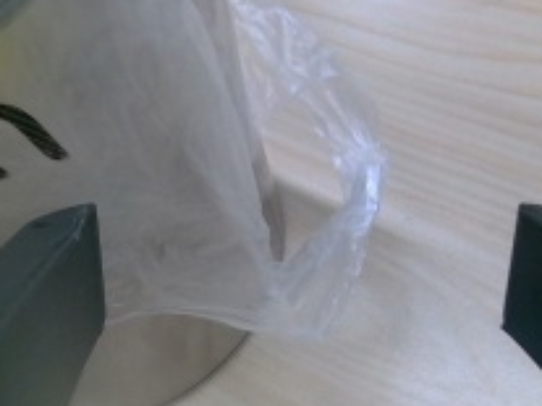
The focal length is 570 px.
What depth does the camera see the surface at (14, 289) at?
About 7 cm.

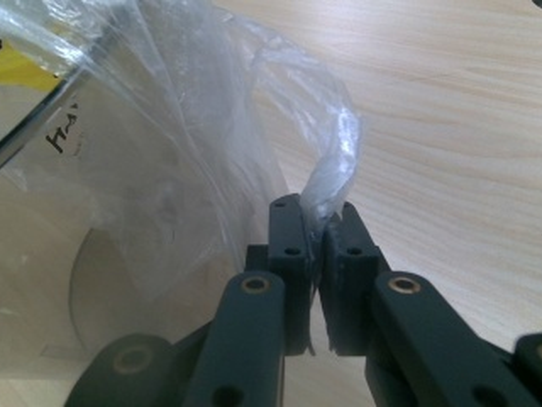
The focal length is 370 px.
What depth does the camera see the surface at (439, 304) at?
About 7 cm.

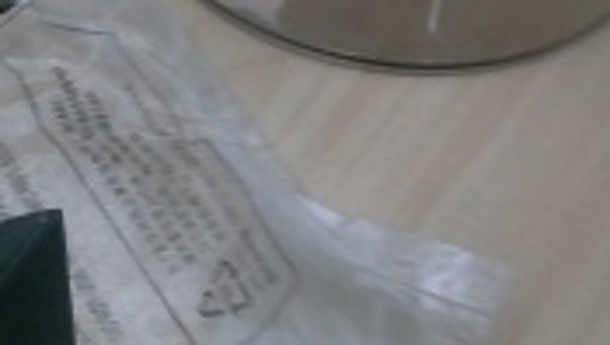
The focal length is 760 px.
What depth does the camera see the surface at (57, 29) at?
About 17 cm.

